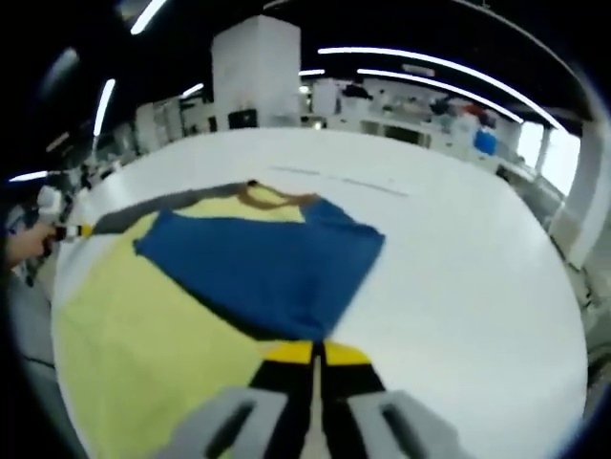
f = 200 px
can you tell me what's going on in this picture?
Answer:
a gripper is reaching over a blue and yellow-green garment spread on a white table in a big indoor room, with another gripper off to the left.
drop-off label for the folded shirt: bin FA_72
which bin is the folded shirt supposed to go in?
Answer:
bin FA_72
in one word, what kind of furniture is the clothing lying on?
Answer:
table
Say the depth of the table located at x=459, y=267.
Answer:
18.3 centimeters
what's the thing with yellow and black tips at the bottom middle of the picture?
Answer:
it's the gripper, with its jaws pointing toward the tabletop.
